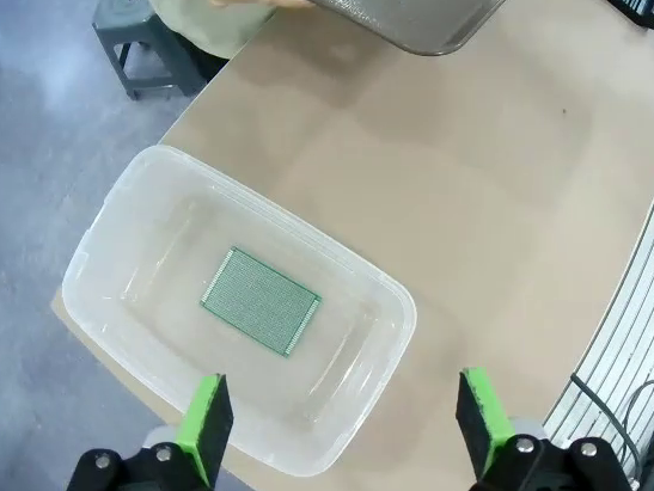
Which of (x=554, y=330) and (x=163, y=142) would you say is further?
(x=163, y=142)

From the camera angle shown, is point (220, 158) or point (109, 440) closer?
point (220, 158)

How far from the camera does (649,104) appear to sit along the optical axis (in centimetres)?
51.7

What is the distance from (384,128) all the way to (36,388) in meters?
1.63

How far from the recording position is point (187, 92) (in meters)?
1.50

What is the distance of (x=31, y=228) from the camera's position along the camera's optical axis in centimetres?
144.8

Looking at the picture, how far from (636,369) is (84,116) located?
1927 mm

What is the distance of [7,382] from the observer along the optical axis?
53.03 inches

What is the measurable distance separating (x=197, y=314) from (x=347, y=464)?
0.24 metres

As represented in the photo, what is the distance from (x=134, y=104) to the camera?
1.50 meters

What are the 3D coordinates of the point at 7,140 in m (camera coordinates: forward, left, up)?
(1.514, 1.430, 0.469)

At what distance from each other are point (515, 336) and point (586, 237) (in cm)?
16.4

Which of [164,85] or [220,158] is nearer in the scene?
[220,158]

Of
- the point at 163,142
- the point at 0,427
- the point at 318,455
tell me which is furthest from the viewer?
the point at 0,427

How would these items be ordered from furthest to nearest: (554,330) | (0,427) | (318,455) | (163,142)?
(0,427) → (163,142) → (554,330) → (318,455)

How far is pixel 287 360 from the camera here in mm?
472

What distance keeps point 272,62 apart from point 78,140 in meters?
1.35

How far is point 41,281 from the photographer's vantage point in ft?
4.64

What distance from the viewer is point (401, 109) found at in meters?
0.52

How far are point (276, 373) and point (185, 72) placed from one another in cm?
125.3

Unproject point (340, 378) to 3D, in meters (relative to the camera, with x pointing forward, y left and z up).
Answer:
(0.468, -0.014, -0.149)

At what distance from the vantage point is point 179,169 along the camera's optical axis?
17.12 inches

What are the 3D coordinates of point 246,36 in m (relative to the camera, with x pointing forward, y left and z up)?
(0.596, 0.124, 0.317)
